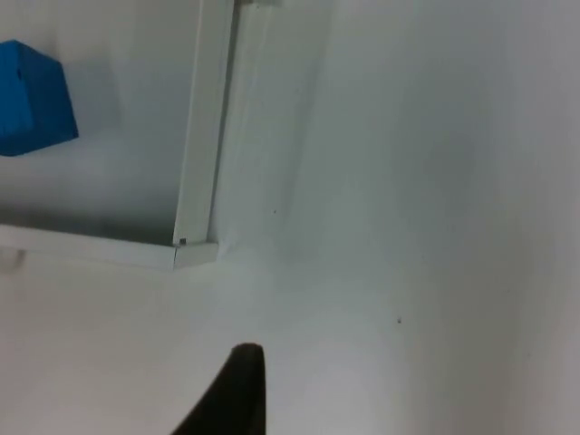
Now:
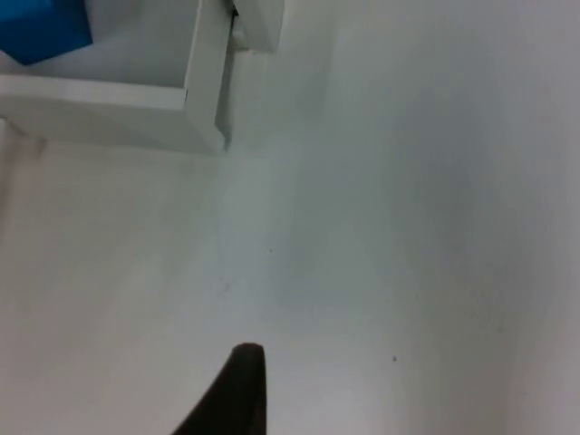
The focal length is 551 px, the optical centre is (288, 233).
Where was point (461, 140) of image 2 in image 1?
[472, 99]
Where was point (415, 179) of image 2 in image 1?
[423, 139]
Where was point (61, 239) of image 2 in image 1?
[61, 200]
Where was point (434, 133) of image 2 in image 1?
[444, 91]
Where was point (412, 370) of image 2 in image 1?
[417, 332]
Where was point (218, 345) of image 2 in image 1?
[222, 307]
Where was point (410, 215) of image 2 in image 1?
[418, 176]
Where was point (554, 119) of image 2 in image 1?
[568, 76]
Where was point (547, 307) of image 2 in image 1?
[555, 270]
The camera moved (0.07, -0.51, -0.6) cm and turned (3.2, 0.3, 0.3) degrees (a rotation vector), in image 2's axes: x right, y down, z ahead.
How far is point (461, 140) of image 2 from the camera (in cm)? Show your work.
Match in image 1: (472, 99)
Lens distortion: small
With the camera's turn undone = (472, 99) rotated by (-3.2, -0.3, -0.3) degrees = (466, 130)
Shift in y = 130 - 140 = -10 px
Pixels from centre = 130 - 233 = -103 px
Depth = (focal length * move down - pixels from centre * move ahead) / shift = (551 * (-0.51) - (-103) * (-0.6)) / (-10) = (-281.01 - 61.8) / (-10) = -342.81 / (-10) = 34.3 cm
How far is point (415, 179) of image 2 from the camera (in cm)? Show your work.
Match in image 1: (423, 139)
Lens distortion: small
With the camera's turn undone = (423, 139) rotated by (-3.2, -0.3, -0.3) degrees = (418, 170)
Shift in y = 170 - 179 = -9 px, too small to triangulate
Depth ≈ 34.5 cm
